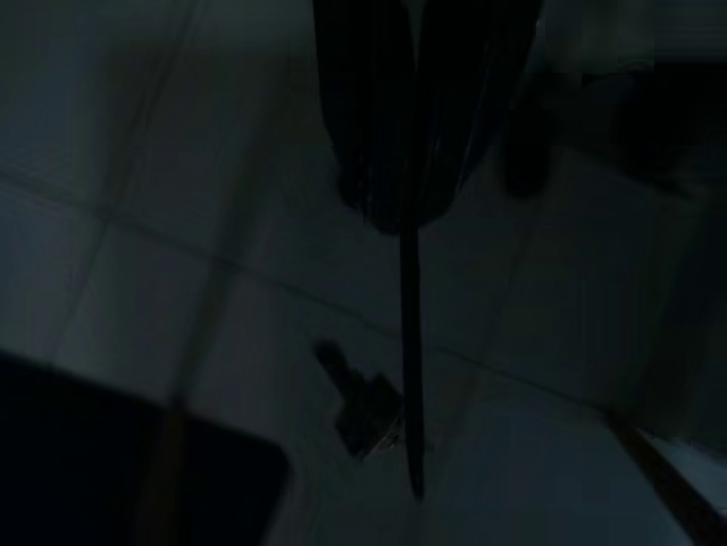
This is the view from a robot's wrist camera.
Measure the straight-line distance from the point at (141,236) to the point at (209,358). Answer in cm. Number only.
21.3
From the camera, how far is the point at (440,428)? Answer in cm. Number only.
71.8
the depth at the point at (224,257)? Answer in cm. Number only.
68.4
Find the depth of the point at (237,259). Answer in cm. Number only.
68.5
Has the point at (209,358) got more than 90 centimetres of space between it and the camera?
no
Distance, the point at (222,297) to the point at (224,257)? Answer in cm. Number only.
6.1
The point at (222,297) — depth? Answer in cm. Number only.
68.7
